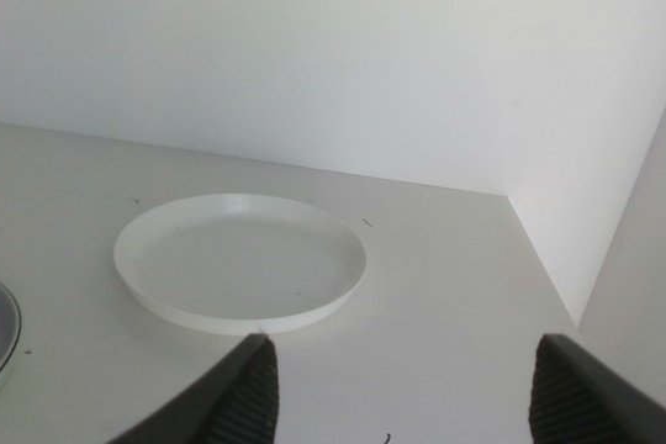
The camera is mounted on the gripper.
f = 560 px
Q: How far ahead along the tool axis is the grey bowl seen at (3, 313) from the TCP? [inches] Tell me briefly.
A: 7.6 inches or so.
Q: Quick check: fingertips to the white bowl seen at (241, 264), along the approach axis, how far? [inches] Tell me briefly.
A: Looks like 11.9 inches.
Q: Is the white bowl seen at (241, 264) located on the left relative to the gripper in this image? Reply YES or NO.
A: YES.
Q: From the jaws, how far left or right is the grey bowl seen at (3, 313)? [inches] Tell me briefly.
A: Maybe 9.2 inches left.
